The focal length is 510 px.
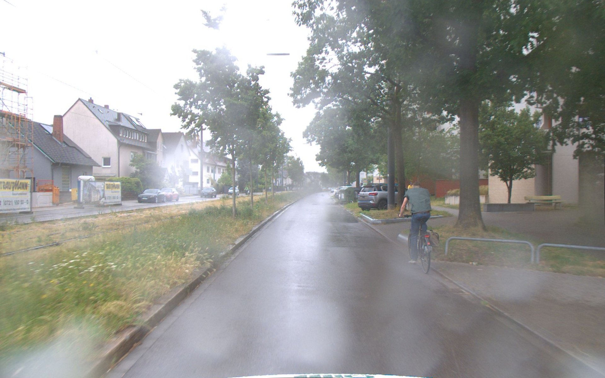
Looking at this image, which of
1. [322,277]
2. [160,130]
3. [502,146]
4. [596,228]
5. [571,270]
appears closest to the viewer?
[322,277]

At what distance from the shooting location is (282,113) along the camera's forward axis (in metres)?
39.9

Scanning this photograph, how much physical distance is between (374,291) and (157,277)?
3.19 m

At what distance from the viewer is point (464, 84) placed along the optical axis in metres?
12.4

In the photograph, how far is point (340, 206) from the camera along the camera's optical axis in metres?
39.3

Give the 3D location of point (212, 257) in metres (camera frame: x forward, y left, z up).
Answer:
(9.79, 1.83, -1.31)

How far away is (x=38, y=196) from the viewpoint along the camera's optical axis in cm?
3683

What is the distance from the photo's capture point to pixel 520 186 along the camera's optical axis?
33.3 m

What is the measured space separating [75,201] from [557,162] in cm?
3847

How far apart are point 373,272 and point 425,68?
618 cm

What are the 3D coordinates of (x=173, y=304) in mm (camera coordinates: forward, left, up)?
(6511, 1720, -1446)

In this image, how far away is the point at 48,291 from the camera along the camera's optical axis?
5411mm

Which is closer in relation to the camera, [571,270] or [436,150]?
[571,270]

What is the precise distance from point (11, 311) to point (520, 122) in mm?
27586

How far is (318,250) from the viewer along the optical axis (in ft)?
40.9

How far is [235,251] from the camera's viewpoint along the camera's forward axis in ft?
36.8

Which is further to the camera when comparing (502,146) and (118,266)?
(502,146)

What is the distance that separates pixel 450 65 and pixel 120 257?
8.66 metres

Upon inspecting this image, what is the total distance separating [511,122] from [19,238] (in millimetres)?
26263

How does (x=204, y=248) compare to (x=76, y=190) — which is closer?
(x=204, y=248)

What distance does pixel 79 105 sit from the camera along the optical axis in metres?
64.3

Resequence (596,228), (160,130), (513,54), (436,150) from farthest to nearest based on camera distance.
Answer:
(160,130) > (436,150) > (596,228) > (513,54)

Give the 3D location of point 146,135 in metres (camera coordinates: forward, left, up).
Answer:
(75.65, 23.89, 7.17)
